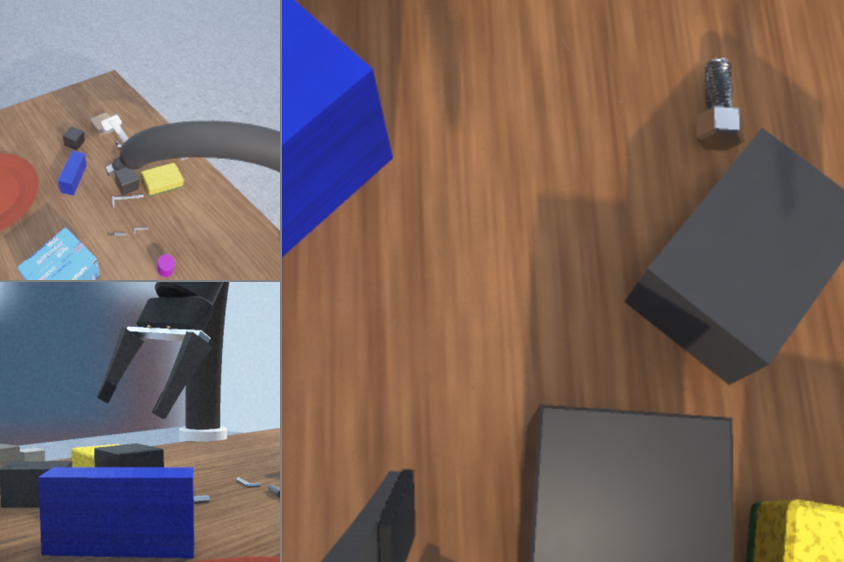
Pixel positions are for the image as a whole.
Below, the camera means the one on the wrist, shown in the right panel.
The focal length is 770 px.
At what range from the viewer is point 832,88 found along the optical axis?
0.988ft

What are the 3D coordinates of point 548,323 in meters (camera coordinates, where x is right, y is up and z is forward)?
(-0.005, -0.015, 0.261)

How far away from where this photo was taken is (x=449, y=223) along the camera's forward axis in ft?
0.877

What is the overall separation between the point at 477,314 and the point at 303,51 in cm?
9.7

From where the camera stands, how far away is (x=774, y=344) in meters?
0.227

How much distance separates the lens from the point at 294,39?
0.714ft

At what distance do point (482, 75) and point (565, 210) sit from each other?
6.0 centimetres

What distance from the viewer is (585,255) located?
0.884 feet

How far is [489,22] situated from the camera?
29.3 centimetres

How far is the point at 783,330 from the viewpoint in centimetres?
22.9

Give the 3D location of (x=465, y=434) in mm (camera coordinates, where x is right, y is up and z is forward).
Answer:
(-31, -49, 247)

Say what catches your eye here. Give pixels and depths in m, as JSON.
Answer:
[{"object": "bolt", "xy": [719, 113], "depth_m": 0.274}, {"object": "cube", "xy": [627, 488], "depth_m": 0.197}, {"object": "block", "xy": [751, 259], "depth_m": 0.235}]

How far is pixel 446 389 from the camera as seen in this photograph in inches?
9.87
